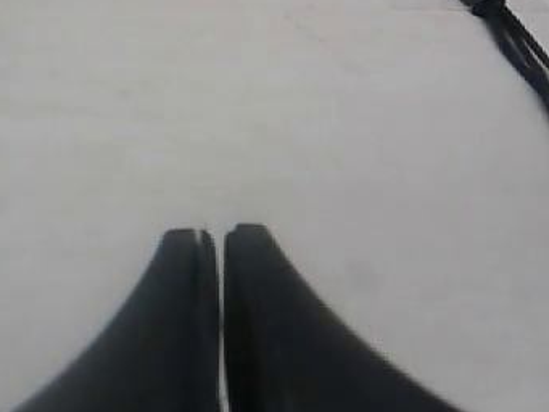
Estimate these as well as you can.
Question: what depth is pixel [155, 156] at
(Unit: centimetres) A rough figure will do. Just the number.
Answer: 45

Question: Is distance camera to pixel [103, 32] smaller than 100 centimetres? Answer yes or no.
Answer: Yes

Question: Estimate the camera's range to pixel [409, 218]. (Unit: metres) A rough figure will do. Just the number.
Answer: 0.45

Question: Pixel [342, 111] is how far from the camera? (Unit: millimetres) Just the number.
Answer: 508

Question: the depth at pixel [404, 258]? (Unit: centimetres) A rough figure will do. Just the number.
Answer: 43

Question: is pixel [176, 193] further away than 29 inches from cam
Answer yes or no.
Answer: No

